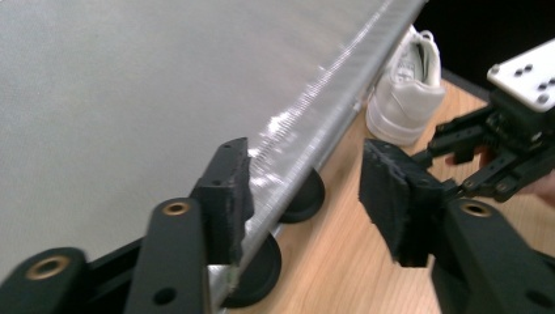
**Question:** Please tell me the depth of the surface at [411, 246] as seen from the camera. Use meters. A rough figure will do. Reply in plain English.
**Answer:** In this image, the depth of the surface at [411, 246] is roughly 0.08 meters.

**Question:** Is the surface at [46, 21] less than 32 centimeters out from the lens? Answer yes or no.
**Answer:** Yes

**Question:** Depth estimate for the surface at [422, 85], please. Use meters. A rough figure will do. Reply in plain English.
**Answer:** From the lens, the surface at [422, 85] is about 0.34 meters away.

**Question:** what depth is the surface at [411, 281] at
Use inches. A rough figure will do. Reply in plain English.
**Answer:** From where the picture was taken, the surface at [411, 281] is about 13 inches away.

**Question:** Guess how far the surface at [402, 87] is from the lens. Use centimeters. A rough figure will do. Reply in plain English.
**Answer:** The estimated depth of the surface at [402, 87] from the camera is 35 centimeters.

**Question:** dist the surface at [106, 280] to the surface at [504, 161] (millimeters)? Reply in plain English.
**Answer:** As the crow flies, the surface at [106, 280] to the surface at [504, 161] is 292 millimeters.

